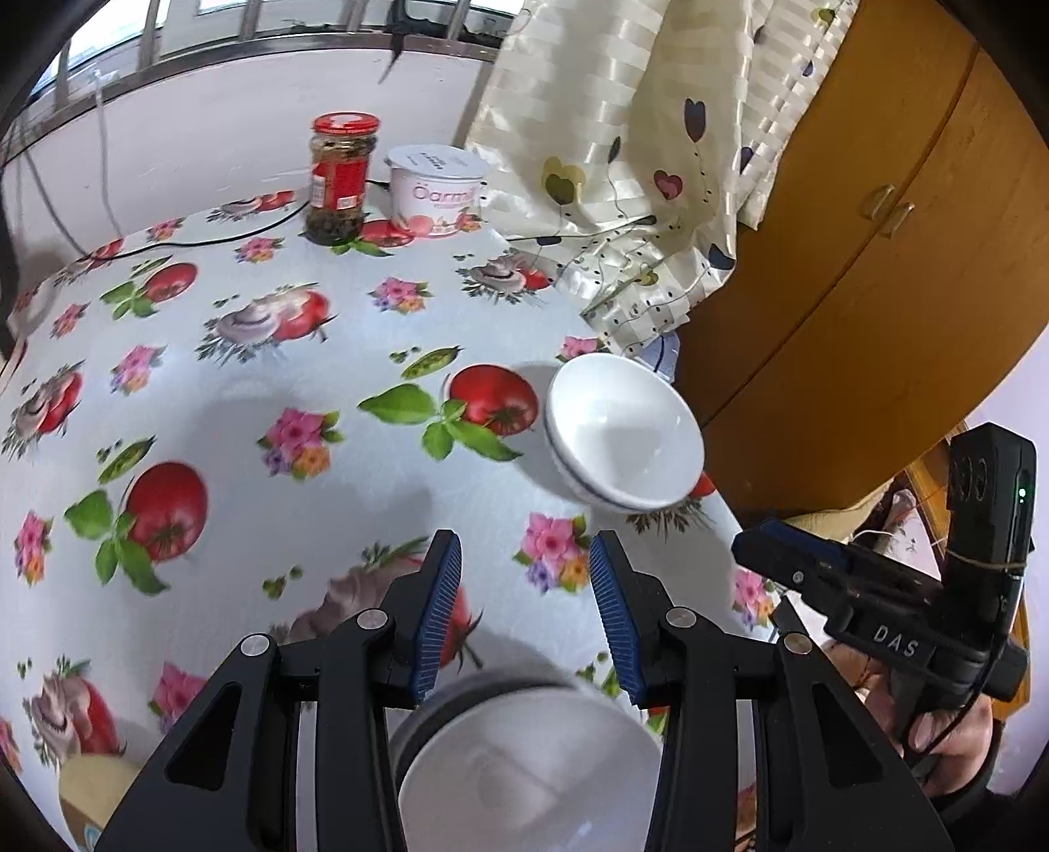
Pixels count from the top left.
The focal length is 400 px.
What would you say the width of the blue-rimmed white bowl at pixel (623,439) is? 11.1cm.
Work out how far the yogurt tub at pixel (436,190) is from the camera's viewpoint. 34.8cm.
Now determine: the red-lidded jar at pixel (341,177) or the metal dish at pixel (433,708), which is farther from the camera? The red-lidded jar.
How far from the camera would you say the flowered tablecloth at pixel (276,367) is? 25.2cm.
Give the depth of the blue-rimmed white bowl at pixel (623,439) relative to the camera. 28.9cm.
